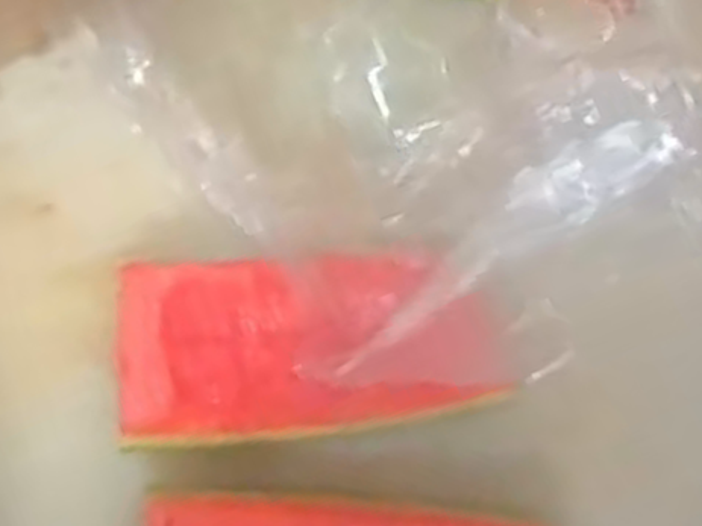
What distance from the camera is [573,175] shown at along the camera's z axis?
30.8cm

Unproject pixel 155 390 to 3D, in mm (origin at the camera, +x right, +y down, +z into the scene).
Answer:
(-64, 41, 378)

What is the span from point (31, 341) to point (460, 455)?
0.495ft

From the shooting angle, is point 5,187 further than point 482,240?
Yes

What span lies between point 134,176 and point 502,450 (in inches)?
6.21

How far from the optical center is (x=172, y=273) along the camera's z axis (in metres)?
0.381

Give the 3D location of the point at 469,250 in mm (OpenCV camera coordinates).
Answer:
(30, -4, 317)

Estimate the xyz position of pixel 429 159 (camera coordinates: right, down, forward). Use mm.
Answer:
(25, -34, 389)

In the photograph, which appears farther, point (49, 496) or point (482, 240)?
point (49, 496)

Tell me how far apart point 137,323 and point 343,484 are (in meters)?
0.090

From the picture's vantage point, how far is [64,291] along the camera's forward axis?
15.86 inches

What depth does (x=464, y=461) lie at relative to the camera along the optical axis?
40.9 cm

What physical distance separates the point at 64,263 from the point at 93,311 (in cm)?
2.1

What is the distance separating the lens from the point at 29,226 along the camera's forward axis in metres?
0.408

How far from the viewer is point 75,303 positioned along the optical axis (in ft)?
1.318

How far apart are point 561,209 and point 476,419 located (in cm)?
11.5

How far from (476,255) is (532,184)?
0.024 metres

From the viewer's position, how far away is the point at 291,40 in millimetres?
428

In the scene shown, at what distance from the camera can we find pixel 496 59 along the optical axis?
0.434 m

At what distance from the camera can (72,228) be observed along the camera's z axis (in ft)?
1.344
